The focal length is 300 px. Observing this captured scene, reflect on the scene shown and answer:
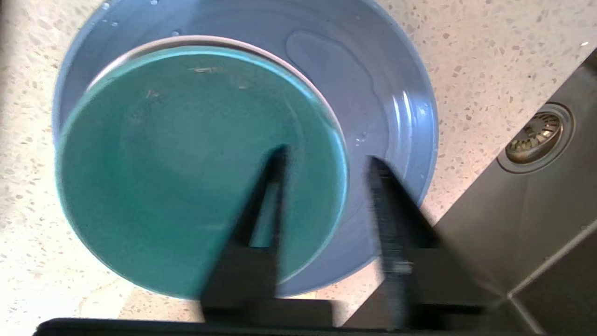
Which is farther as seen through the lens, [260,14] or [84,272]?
[84,272]

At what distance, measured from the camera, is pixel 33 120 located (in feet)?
0.556

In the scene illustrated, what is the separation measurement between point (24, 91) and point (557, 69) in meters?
0.320

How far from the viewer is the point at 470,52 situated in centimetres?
18.3

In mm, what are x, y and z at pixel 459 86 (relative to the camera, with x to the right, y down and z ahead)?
(101, -54, 192)

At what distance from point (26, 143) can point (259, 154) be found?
138mm

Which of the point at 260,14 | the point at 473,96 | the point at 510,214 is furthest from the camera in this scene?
the point at 510,214

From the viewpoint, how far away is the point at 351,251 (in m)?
0.221

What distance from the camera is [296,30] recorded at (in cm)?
15.8

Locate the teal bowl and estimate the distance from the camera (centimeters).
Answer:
(186, 164), 16.1 centimeters

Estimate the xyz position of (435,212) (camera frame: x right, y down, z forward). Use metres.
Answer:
(0.106, 0.032, 0.237)

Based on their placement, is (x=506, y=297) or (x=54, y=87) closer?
(x=54, y=87)

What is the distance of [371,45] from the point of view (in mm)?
167

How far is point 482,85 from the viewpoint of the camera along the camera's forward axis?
0.634ft

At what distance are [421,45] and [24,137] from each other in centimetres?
23.6

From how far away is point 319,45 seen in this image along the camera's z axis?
16.4 cm

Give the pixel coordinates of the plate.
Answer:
(392, 93)

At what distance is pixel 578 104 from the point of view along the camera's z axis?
461 mm

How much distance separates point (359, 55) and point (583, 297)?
26.07 inches
